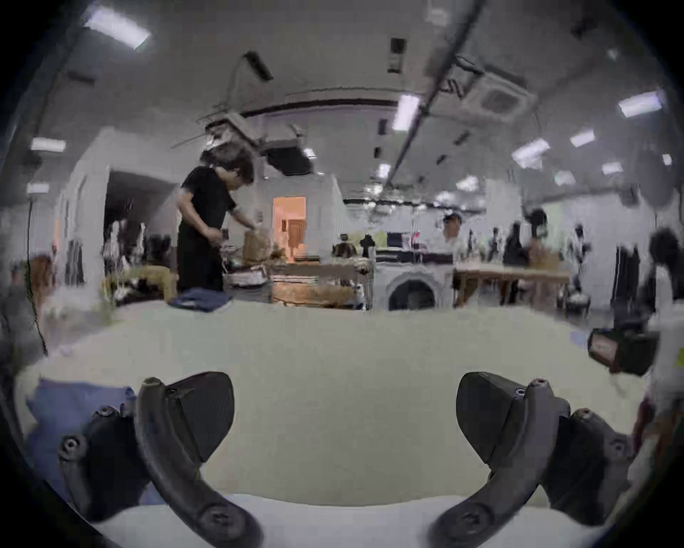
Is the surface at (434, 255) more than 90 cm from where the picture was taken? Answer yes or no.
Yes
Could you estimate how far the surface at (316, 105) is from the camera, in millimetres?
3025 mm
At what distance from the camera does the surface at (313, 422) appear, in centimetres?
28.2 cm
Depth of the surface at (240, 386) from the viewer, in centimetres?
34.6 cm
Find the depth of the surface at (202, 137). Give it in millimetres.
3983 mm
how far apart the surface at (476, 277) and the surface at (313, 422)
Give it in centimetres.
145.2 cm
